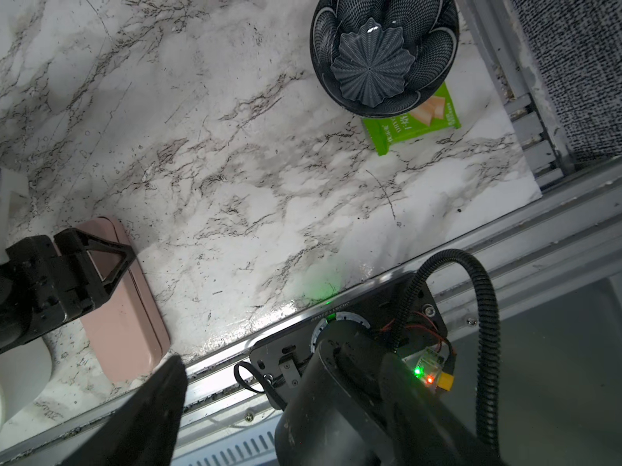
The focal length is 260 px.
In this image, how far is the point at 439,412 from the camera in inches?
2.83

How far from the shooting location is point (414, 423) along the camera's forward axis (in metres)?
0.078

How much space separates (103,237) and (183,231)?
7.9cm

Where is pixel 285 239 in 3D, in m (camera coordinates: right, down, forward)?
(-0.030, 0.006, 0.284)

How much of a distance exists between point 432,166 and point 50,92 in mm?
432

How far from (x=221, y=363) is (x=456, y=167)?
32.5 centimetres

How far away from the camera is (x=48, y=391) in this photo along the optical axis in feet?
0.982

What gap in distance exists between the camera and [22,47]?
0.868 feet

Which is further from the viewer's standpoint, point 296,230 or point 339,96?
point 296,230

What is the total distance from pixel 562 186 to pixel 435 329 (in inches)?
7.12

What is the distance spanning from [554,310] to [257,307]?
0.302 m

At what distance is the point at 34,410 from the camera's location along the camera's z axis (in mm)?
300

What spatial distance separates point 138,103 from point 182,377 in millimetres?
295

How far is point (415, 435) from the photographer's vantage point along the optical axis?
0.264ft

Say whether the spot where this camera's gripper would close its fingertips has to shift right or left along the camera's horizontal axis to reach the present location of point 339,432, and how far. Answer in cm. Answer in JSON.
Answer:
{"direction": "right", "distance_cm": 2.4}

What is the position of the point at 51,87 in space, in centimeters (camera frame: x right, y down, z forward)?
(-30.0, -15.6, 26.8)

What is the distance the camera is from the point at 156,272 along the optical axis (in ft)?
0.936

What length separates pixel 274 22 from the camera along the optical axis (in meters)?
0.265

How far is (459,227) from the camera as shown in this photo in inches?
11.20

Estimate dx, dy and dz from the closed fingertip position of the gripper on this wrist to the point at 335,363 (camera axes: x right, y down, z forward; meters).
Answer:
(0.025, 0.034, 0.087)

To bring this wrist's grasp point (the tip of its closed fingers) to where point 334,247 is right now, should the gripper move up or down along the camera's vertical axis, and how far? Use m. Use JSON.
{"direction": "up", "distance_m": 0.035}

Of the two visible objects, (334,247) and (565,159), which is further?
(565,159)

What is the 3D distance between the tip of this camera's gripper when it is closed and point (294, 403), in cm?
10.7

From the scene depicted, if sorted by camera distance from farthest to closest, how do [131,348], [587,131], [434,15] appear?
[587,131] > [131,348] > [434,15]

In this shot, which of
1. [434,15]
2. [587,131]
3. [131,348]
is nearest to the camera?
[434,15]

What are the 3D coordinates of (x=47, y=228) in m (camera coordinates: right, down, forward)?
(-0.316, -0.005, 0.281)
